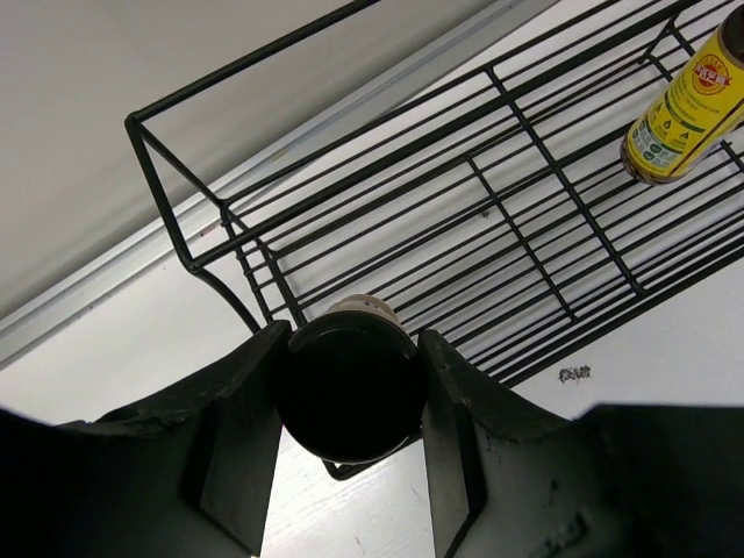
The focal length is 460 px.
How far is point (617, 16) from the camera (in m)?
0.48
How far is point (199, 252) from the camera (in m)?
0.46
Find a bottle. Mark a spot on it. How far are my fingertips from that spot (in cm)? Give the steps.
Where the fingertips would meet: at (353, 334), depth ≈ 14.9 cm
Bottle: at (699, 109), depth ≈ 22.6 cm
Ahead = object depth - fingertip depth = 22.6 - 14.9 = 7.7 cm
Right of the fingertips ≈ 17.0 cm
Down from the fingertips ≈ -10.3 cm
Distance = sqrt(ahead^2 + right^2 + down^2) = sqrt(7.7^2 + 17.0^2 + (-10.3)^2) = 21.3 cm
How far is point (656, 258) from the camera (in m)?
0.42
